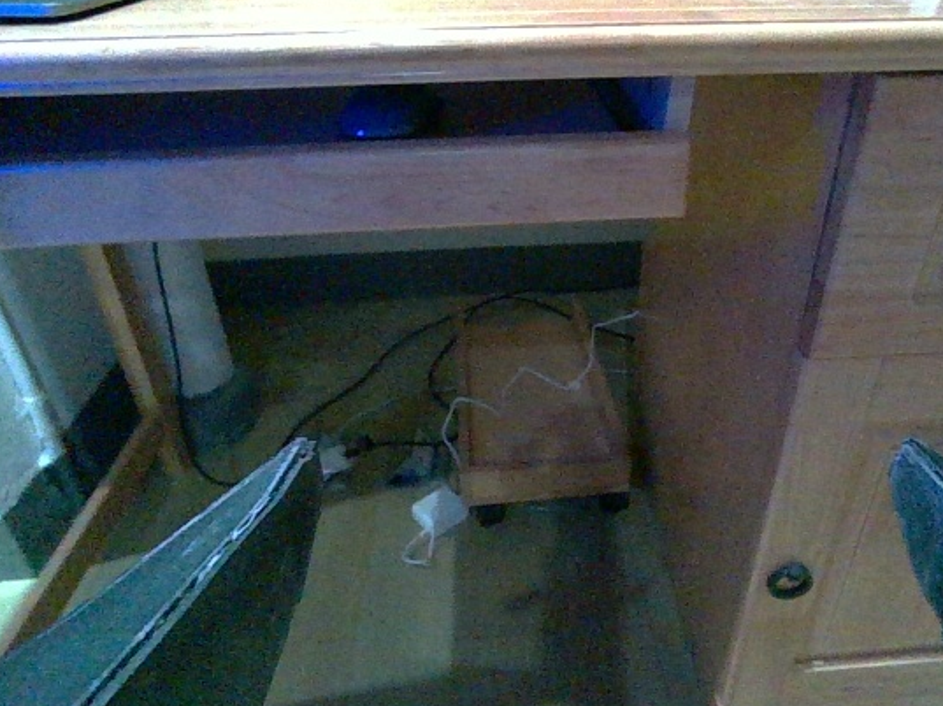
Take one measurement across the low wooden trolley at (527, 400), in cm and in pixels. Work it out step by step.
Actual span ≈ 24.3 cm
Edges: (459, 406), (611, 393)
Span in pixels = √((611 - 459)² + (406 - 393)²) = 153 px
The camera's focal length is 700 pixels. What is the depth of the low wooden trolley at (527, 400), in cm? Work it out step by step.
Distance from the camera = focal length × actual span / span in pixels = 700 × 24.3 / 153 = 111.2 cm
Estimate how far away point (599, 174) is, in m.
0.38
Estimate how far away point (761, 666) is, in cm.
66.9
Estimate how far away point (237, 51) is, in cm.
33.9
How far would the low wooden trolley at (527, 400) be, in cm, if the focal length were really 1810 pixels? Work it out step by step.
Distance from the camera = focal length × actual span / span in pixels = 1810 × 24.3 / 153 = 287.5 cm
